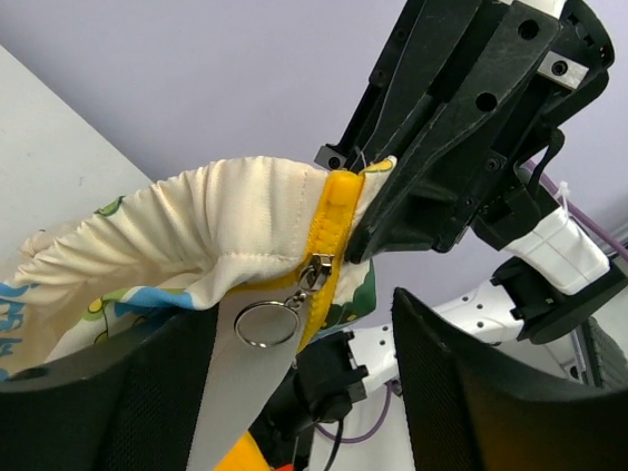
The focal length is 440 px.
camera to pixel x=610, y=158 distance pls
67.2 cm or so.
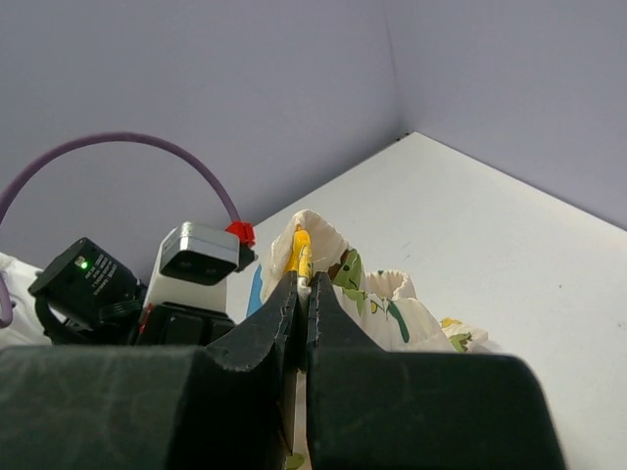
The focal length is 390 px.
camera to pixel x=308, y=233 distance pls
14.1 cm or so.
